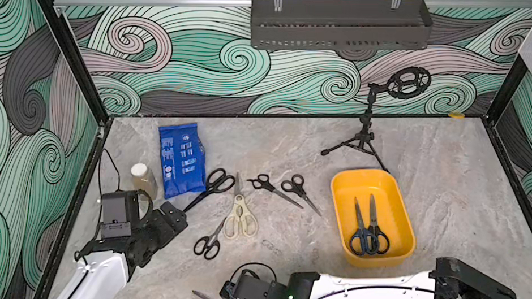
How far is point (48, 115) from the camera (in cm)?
100.3
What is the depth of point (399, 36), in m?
0.91
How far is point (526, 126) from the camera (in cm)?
112.5
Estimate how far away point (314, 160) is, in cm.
113.6
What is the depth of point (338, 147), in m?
1.14
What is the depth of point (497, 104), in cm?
121.9
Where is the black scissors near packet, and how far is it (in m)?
(217, 181), 1.079 m
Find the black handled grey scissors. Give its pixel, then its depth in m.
(209, 247), 0.959 m
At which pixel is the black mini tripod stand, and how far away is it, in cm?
(402, 83), 95.3 cm
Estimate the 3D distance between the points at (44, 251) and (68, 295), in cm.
57.0
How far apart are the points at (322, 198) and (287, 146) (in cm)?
19.8
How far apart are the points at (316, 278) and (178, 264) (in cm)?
44.4
